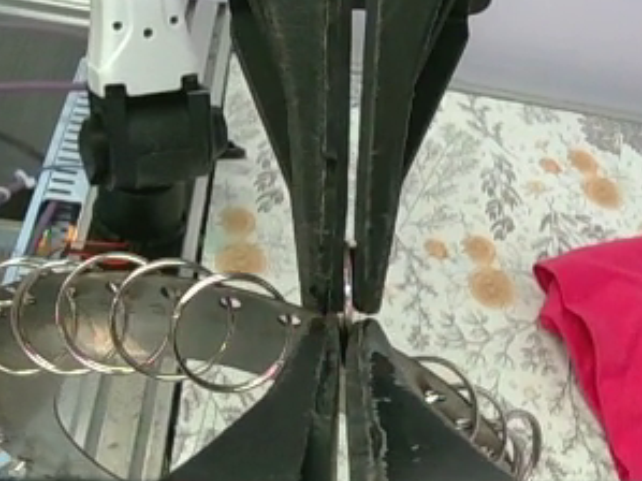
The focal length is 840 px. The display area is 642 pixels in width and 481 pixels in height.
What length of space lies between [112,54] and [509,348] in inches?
14.12

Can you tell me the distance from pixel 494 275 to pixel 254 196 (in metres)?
0.208

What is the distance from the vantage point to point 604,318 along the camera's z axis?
0.633 meters

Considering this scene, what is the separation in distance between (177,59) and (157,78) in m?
0.017

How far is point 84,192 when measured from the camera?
663mm

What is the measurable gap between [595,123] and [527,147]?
0.097m

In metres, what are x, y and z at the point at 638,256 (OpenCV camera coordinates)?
(0.270, 0.014, 0.702)

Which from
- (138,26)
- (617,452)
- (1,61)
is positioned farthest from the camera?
(1,61)

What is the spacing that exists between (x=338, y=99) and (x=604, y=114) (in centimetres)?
85.1

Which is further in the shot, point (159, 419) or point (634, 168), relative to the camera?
point (634, 168)

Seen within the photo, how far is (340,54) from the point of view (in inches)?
5.59

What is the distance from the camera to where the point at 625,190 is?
0.786 m

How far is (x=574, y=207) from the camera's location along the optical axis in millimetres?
756

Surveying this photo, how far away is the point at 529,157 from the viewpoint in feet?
2.589

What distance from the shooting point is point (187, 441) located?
54.6 cm

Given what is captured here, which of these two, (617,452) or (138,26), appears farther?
(617,452)

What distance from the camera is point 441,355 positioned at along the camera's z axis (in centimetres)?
62.5

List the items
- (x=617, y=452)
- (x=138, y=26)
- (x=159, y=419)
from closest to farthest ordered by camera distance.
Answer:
(x=138, y=26)
(x=159, y=419)
(x=617, y=452)

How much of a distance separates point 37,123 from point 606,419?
507 mm

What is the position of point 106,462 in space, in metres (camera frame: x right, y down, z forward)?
(-0.133, 0.138, 0.527)

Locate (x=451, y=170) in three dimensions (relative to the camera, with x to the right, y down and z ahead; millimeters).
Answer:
(119, -63, 756)

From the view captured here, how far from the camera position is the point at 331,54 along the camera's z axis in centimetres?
14.2
